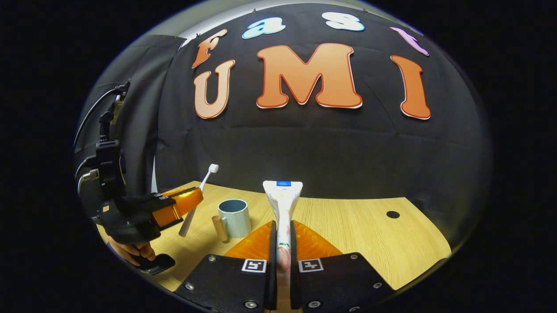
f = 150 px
Input: what is distance of the pale blue-green cup at x=235, y=217 to the camera
(a) 19.4 inches
(b) 10.7 inches
Output: (b) 10.7 inches
Input: I'd like the distance from the camera to the wooden handle at x=219, y=227.
(a) 9.9 inches
(b) 2.4 inches
(c) 1.2 inches
(d) 4.9 inches
Output: (a) 9.9 inches
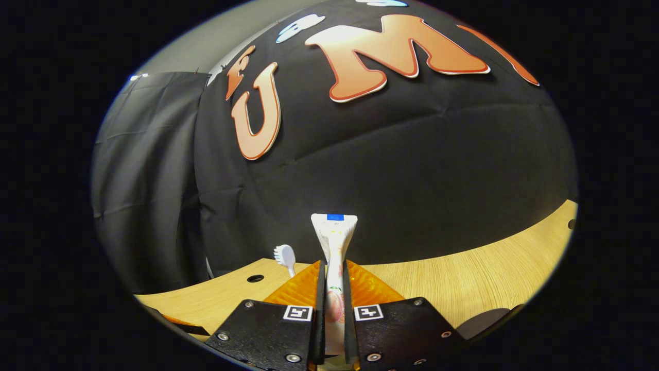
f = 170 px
Input: what is distance of the white toothpaste tube at x=334, y=248 to the camera
(a) 5.4 inches
(b) 3.9 inches
(c) 10.7 inches
(d) 7.6 inches
Output: (a) 5.4 inches
Input: I'd like the distance from the camera to the surface at x=408, y=274.
(a) 4.6 inches
(b) 9.5 inches
Output: (b) 9.5 inches
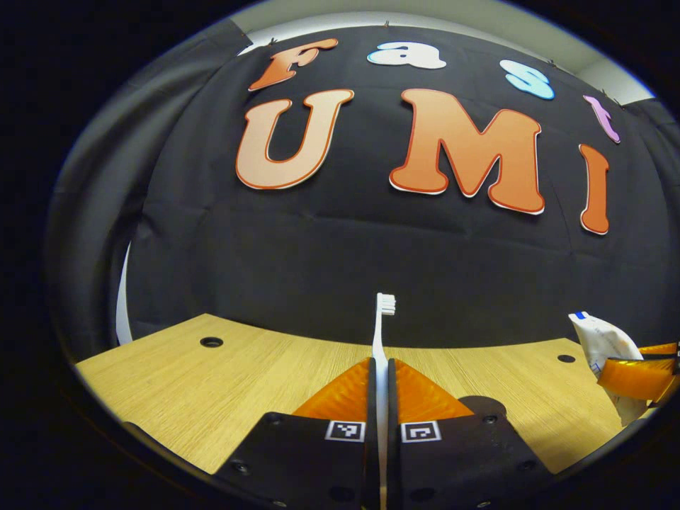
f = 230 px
Input: what is distance of the dark round coaster at x=484, y=406 to the camera
(a) 9.2 inches
(b) 5.3 inches
Output: (a) 9.2 inches
Input: I'd like the distance from the camera to the wooden table at x=236, y=382.
(a) 12.4 inches
(b) 5.8 inches
Output: (a) 12.4 inches
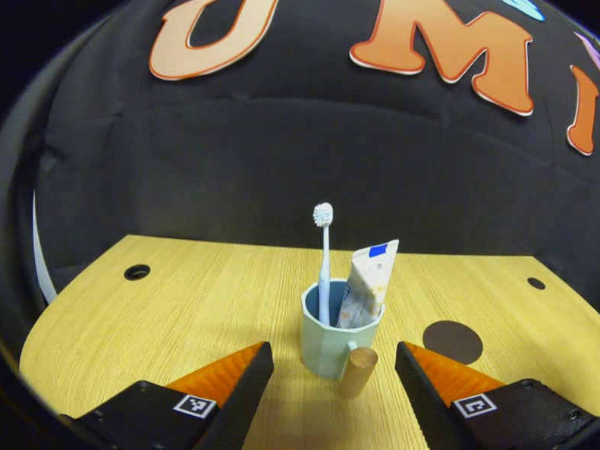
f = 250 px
Input: what is distance of the mug at x=336, y=331 to the camera
(a) 21.3 inches
(b) 12.2 inches
(c) 6.9 inches
Output: (c) 6.9 inches
Input: I'd like the distance from the camera to the surface at x=272, y=309.
(a) 26.8 inches
(b) 6.6 inches
(c) 13.3 inches
Output: (c) 13.3 inches
